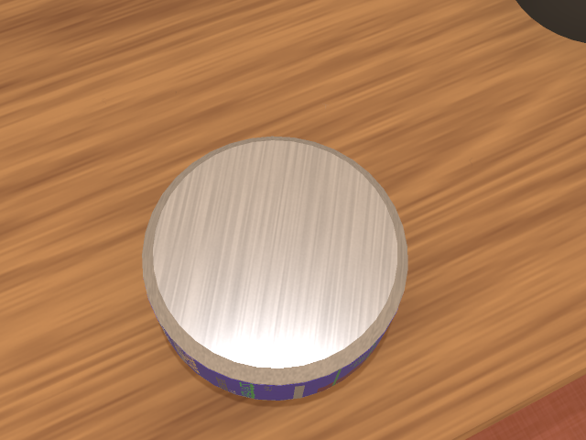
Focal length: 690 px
the spot at pixel [175, 290] distance from lens	21 cm
estimated depth of the spot at pixel [272, 250]	22 cm
estimated depth of the spot at pixel [453, 49]	30 cm
